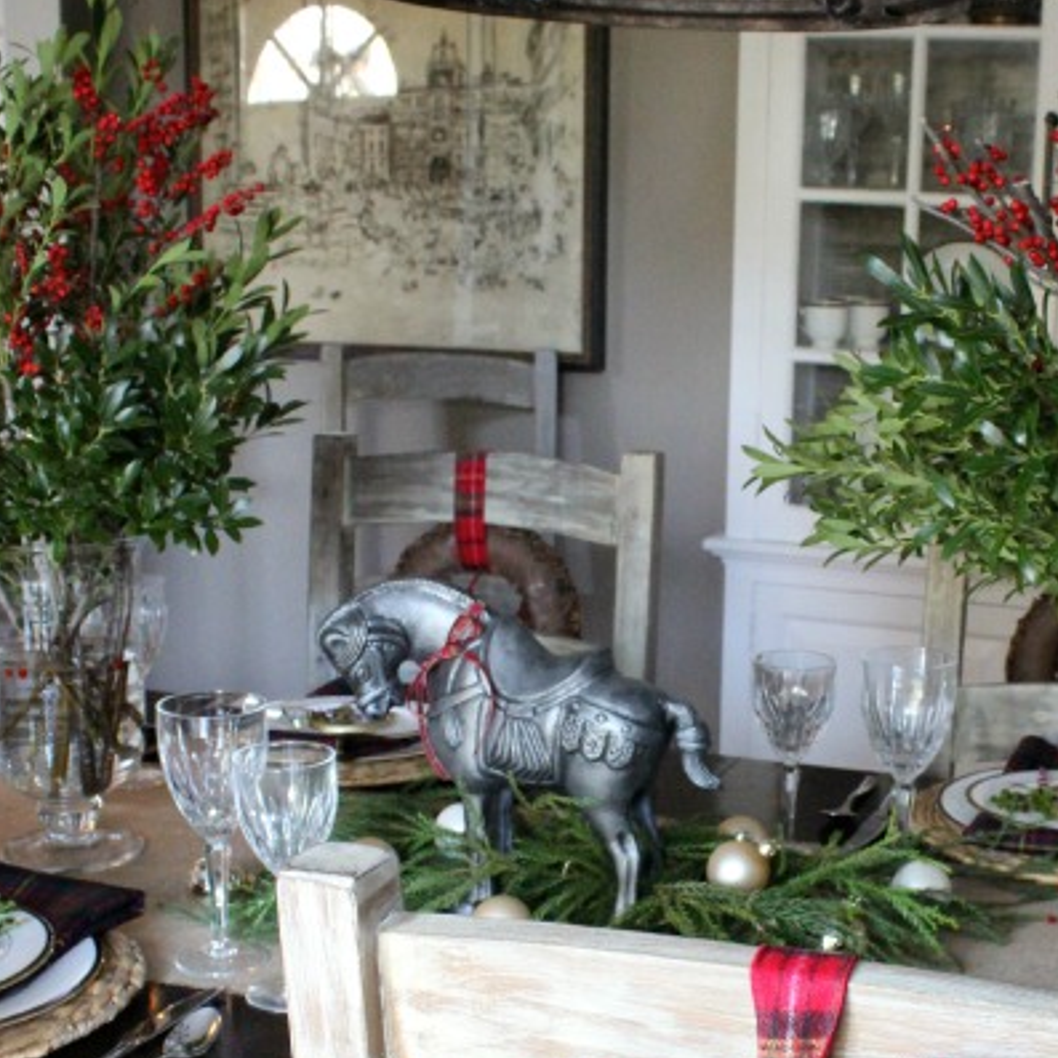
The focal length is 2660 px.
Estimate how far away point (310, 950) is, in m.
1.306
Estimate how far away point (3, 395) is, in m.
2.198
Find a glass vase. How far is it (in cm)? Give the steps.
Pixel: (54, 691)
Edge pixels: (43, 542), (67, 872)
Apparent span = sqrt((67 - 43)**2 + (872 - 542)**2) = 331 px
True span ~ 27.6 cm
Depth = focal length * true span / apparent span = 2660 * 27.6 / 331 = 221.8 cm
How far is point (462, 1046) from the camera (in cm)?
130.9
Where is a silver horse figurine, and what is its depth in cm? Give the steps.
Pixel: (521, 715)
Edge pixels: (334, 608), (712, 790)
Apparent span = sqrt((712 - 334)**2 + (790 - 608)**2) = 420 px
True span ~ 31.4 cm
Depth = focal length * true span / apparent span = 2660 * 31.4 / 420 = 198.9 cm
